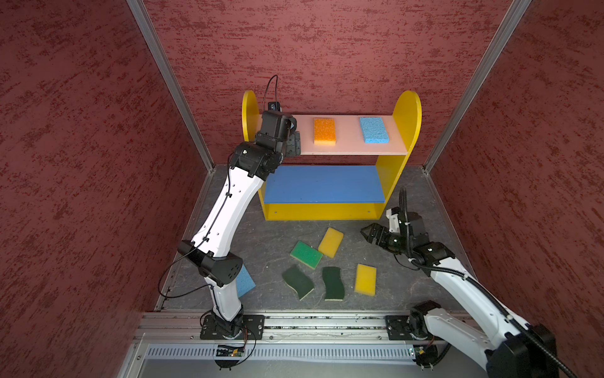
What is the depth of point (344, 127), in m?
0.782
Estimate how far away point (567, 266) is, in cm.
59.4
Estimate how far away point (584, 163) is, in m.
0.554
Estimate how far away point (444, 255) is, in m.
0.563
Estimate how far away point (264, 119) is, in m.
0.502
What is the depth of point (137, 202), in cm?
74.7
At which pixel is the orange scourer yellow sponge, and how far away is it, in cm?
(324, 129), 74.9 cm
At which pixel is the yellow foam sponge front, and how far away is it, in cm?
(365, 283), 83.9 cm
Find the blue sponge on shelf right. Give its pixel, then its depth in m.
(374, 131), 0.752 m
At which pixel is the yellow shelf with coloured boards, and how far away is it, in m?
(349, 165), 1.252 m
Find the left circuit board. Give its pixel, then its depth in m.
(222, 350), 0.745 m
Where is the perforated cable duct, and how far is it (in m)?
(261, 352), 0.722 m
